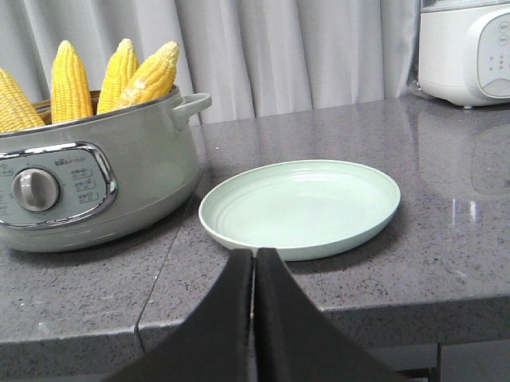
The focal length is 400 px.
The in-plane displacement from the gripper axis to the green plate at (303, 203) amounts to 5.5 cm to the right and 10.7 cm down.
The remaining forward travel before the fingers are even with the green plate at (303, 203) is 28.8 cm.
